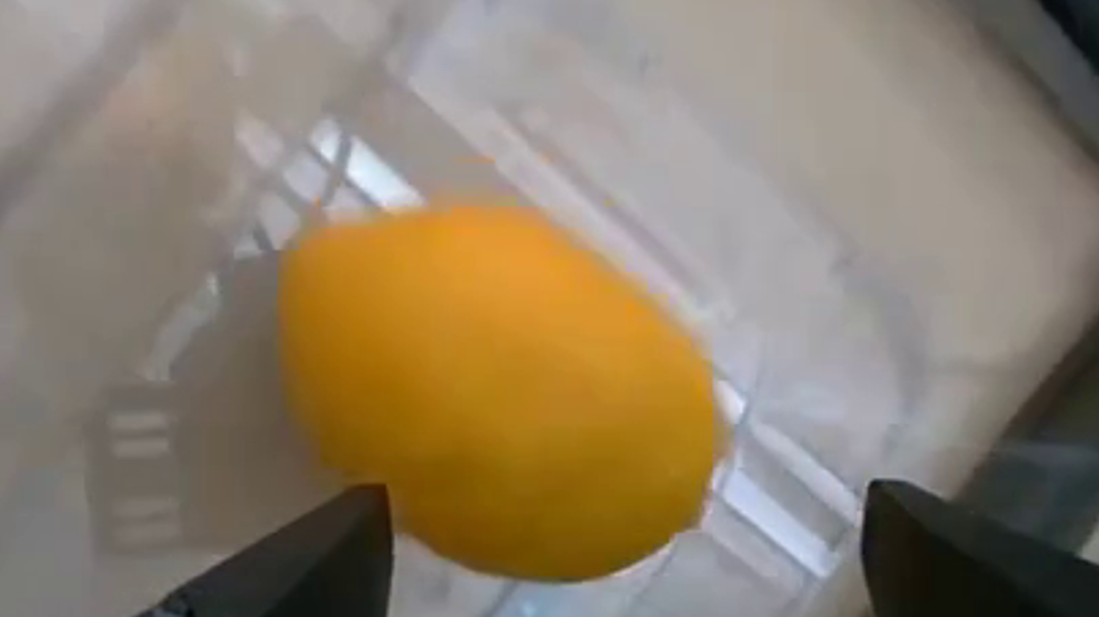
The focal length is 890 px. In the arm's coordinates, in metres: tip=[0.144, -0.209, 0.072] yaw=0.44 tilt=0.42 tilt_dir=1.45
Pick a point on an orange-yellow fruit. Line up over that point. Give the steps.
Orange-yellow fruit: pixel (496, 392)
Where the gripper would land: (575, 517)
Offset right in the picture ≈ -0.013 m
Offset up in the picture ≈ 0.018 m
Picture right, in the arm's axes = (cos(yaw), sin(yaw)) = (cos(0.44), sin(0.44)) = (0.905, 0.426)
Picture up, in the arm's axes = (-sin(yaw), cos(yaw)) = (-0.426, 0.905)
Move = offset right × picture right + offset up × picture up = -0.013 × (0.905, 0.426) + 0.018 × (-0.426, 0.905) = (-0.019, 0.011) m
Goal = tip + move = (0.144, -0.209) + (-0.019, 0.011) = (0.125, -0.198) m
Length of the move = √((-0.019)² + 0.011²) = 0.022 m
Lined up before the move (within 0.02 m)? 0.022 ≥ 0.02, so no
